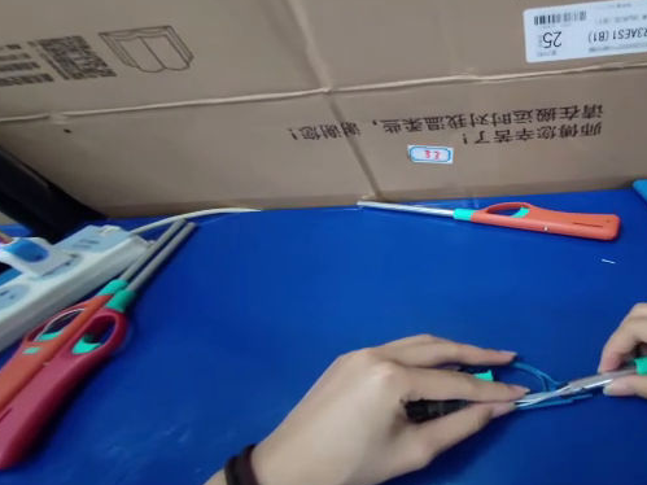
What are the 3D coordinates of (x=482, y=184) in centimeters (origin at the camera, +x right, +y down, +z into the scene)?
(16.4, -8.0, 41.9)

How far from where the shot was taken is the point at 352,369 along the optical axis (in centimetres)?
23.3

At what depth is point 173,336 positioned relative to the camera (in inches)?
16.31

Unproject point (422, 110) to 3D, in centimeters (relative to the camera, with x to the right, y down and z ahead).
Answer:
(8.0, -15.2, 34.6)

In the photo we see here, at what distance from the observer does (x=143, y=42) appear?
37.3 centimetres

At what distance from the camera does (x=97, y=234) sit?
53.7cm

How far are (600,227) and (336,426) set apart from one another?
0.271m

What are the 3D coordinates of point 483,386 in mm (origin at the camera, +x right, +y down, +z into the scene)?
(86, 105, 226)

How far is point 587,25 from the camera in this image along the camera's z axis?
232 millimetres

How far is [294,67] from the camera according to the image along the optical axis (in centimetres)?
35.1

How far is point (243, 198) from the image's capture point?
536 millimetres

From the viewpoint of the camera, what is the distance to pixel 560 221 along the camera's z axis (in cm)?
32.9

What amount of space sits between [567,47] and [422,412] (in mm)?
341

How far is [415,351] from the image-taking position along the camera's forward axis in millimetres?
241

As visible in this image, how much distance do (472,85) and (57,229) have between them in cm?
53.8
